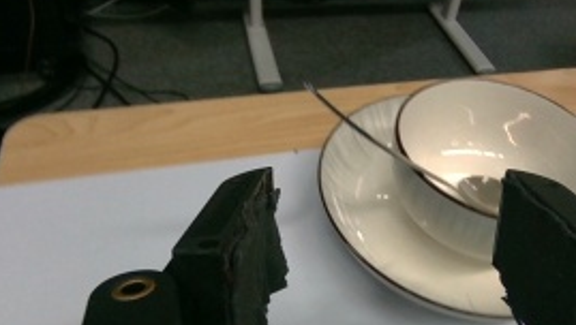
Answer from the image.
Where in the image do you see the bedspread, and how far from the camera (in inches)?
No bedspread in view, so I can't say.
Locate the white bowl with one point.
(502, 152)
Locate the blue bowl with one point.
The camera can't see the blue bowl from here.
